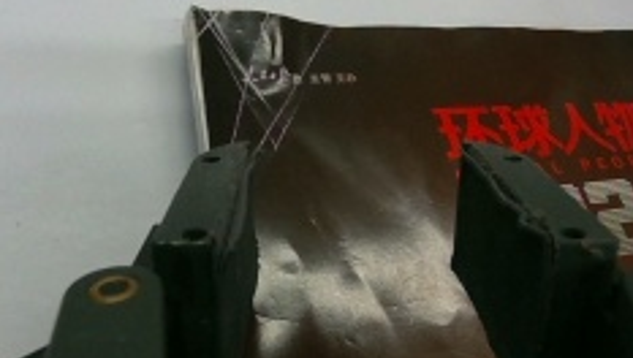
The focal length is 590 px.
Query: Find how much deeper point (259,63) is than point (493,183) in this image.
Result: Just about 6.7 centimetres.
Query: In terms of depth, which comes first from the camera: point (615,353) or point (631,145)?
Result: Point (615,353) is nearer the lens.
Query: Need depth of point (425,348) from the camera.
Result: Around 13.6 centimetres.
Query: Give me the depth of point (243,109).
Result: Estimated at 14.8 centimetres.
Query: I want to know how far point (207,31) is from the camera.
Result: 15.1 centimetres, roughly.
